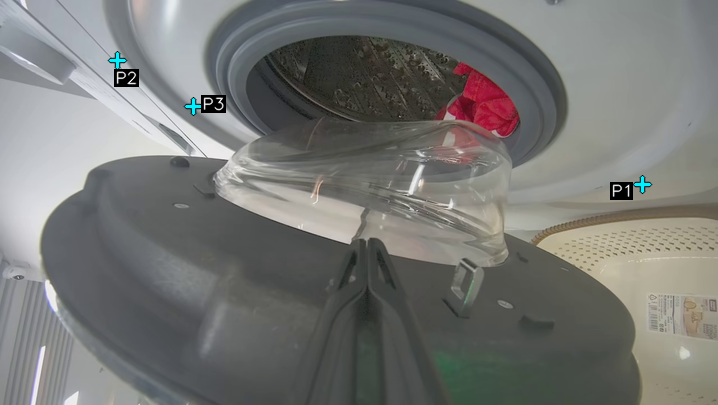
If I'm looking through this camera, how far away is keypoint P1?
10.9 inches
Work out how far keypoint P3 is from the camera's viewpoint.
12.7 inches
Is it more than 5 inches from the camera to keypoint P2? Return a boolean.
true
